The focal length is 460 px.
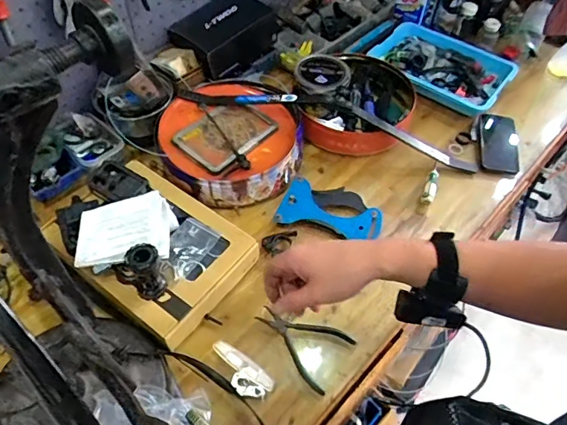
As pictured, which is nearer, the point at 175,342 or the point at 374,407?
the point at 175,342

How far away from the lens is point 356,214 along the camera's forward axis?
885 millimetres

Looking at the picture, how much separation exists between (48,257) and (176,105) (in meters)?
0.554

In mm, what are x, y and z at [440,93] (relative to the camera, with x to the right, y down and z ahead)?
(384, -292, 1116)

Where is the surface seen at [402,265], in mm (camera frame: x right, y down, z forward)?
(118, 53, 453)

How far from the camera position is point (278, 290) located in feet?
1.741

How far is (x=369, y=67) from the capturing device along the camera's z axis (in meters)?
1.135

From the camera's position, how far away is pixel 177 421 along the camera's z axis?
63.1 centimetres

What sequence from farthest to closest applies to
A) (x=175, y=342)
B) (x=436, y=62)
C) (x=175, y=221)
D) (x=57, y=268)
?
1. (x=436, y=62)
2. (x=175, y=221)
3. (x=175, y=342)
4. (x=57, y=268)

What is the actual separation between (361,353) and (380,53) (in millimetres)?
837

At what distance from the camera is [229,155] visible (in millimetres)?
878

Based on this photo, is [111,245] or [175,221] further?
[175,221]

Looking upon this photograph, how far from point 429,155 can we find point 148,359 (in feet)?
2.251

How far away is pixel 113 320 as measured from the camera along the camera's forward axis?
2.392ft

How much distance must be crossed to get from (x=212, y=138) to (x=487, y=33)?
90.4 centimetres

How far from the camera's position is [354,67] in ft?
3.713

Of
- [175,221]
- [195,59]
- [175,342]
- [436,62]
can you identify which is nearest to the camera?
[175,342]

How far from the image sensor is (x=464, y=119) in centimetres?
110.5

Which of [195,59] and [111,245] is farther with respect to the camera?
[195,59]

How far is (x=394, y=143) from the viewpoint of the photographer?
96.4 cm

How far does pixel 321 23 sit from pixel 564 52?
27.55 inches

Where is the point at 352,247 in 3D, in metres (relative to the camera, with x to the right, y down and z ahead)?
(0.071, 0.035, 0.468)

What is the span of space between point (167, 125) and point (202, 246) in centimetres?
26.8
